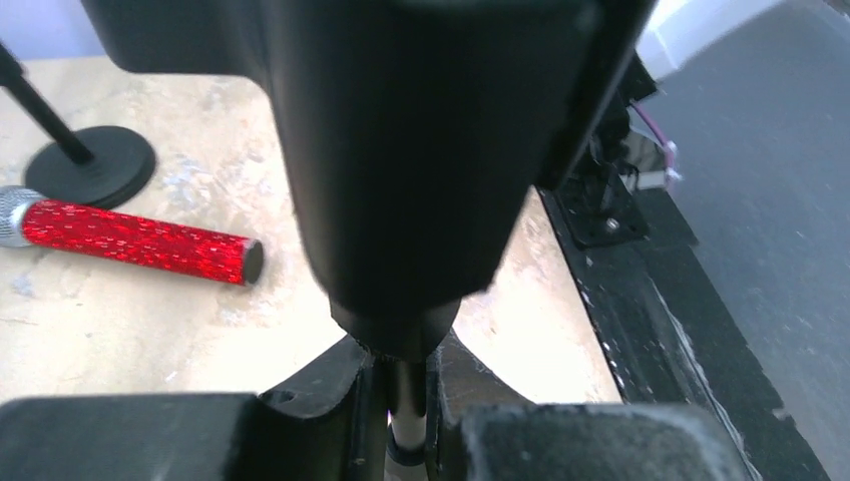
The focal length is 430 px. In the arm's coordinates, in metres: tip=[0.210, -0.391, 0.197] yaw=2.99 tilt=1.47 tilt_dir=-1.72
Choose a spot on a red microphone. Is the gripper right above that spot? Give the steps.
Red microphone: pixel (130, 241)
Spot straight below the gripper: (421, 435)
Error right in the picture ≈ -0.231 m
Error up in the picture ≈ 0.136 m
Picture right, in the arm's axes = (cos(yaw), sin(yaw)) = (cos(2.99), sin(2.99)) = (-0.989, 0.151)
Picture up, in the arm's axes = (-sin(yaw), cos(yaw)) = (-0.151, -0.989)
Move = error right · picture right + error up · picture up = -0.231 · (-0.989, 0.151) + 0.136 · (-0.151, -0.989) = (0.208, -0.169) m
Goal = tip + move = (0.210, -0.391) + (0.208, -0.169) = (0.418, -0.560) m
Distance to move = √(0.208² + (-0.169)²) = 0.268 m
Lined up (within 0.02 m)? 0.268 ≥ 0.02, so no
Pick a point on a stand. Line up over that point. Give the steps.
Stand: pixel (108, 168)
Spot straight below the gripper: (421, 435)
Error right in the picture ≈ -0.297 m
Error up in the picture ≈ 0.228 m
Picture right, in the arm's axes = (cos(yaw), sin(yaw)) = (cos(2.99), sin(2.99)) = (-0.989, 0.151)
Picture up, in the arm's axes = (-sin(yaw), cos(yaw)) = (-0.151, -0.989)
Move = error right · picture right + error up · picture up = -0.297 · (-0.989, 0.151) + 0.228 · (-0.151, -0.989) = (0.259, -0.270) m
Goal = tip + move = (0.210, -0.391) + (0.259, -0.270) = (0.469, -0.661) m
Distance to move = √(0.259² + (-0.270)²) = 0.374 m
Lined up before moving (within 0.02 m)? 0.374 ≥ 0.02, so no
